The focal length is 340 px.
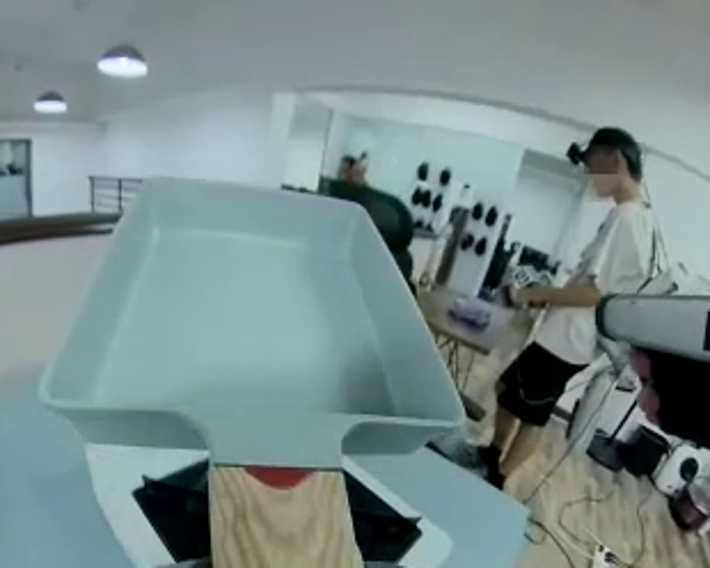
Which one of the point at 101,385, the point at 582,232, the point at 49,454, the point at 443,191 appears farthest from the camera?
the point at 443,191

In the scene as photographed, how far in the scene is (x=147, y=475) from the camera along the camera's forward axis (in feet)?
0.869

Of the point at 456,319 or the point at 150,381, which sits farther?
the point at 456,319

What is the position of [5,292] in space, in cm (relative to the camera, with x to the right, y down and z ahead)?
(-58.2, -3.3, 42.1)

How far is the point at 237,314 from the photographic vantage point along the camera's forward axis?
0.153 m

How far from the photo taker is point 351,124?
5.471 meters

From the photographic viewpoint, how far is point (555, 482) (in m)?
1.832

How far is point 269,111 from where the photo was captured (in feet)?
14.086

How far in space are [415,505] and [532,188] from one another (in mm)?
5062

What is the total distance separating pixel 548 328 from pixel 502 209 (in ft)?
12.248

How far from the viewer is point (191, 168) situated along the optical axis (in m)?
5.029

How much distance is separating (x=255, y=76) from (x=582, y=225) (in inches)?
169.06

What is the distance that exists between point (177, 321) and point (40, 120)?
802.7cm

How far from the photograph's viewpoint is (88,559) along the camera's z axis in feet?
0.691

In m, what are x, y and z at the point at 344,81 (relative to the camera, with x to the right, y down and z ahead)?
(-0.038, -1.996, 3.419)

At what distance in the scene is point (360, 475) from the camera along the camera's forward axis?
14.33 inches

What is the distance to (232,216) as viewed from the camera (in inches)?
7.97

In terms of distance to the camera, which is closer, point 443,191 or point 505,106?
point 505,106

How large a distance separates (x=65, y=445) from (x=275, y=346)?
46.3 cm

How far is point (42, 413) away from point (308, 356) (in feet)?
1.816

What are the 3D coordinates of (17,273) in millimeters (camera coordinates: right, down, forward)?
(-562, -62, 436)

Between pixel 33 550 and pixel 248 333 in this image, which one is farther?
pixel 33 550

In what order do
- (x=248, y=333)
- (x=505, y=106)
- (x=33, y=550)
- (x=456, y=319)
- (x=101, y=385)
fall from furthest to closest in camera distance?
(x=505, y=106), (x=456, y=319), (x=33, y=550), (x=248, y=333), (x=101, y=385)
